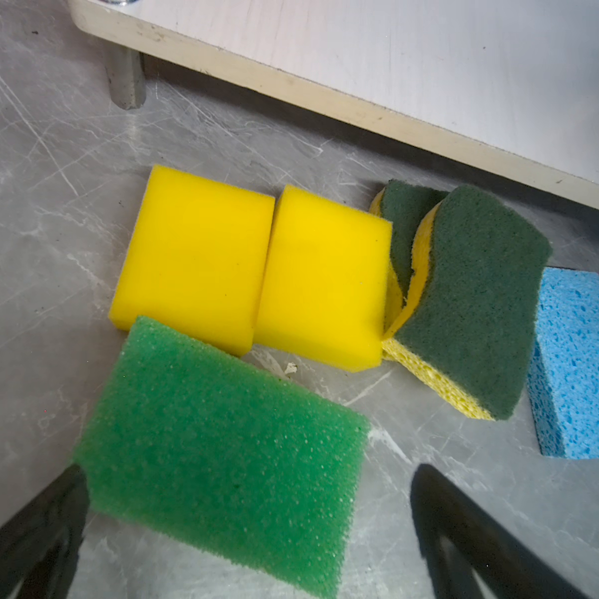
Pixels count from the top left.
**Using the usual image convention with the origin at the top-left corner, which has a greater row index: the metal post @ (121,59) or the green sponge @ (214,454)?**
the green sponge

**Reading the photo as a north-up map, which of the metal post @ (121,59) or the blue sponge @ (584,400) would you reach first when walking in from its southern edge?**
the blue sponge

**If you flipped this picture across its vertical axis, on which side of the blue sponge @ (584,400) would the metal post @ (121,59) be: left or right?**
right

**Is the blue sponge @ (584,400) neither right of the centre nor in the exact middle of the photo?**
no

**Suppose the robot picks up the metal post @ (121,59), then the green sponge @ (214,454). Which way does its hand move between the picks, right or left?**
right

